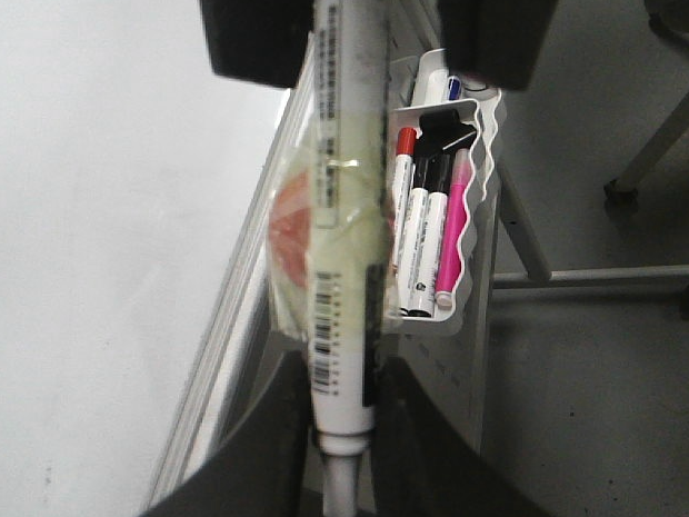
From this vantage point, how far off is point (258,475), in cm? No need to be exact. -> 7 cm.
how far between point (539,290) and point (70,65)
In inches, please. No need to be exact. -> 39 in.
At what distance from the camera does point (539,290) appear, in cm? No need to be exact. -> 108 cm.
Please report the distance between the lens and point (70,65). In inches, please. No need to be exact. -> 10 in.
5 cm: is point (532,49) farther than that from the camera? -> Yes.
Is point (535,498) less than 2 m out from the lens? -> Yes.
